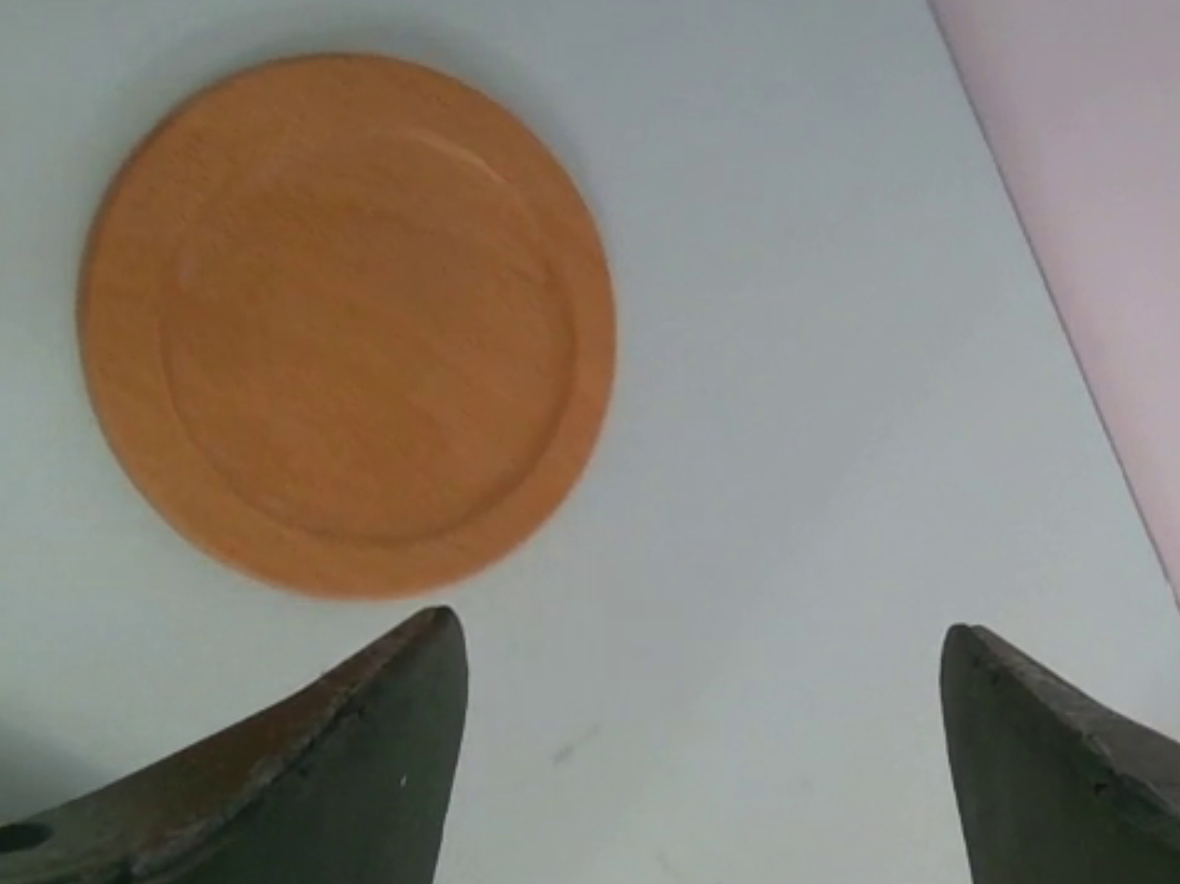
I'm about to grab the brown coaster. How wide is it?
3.6 in.
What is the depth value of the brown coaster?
7.2 in.
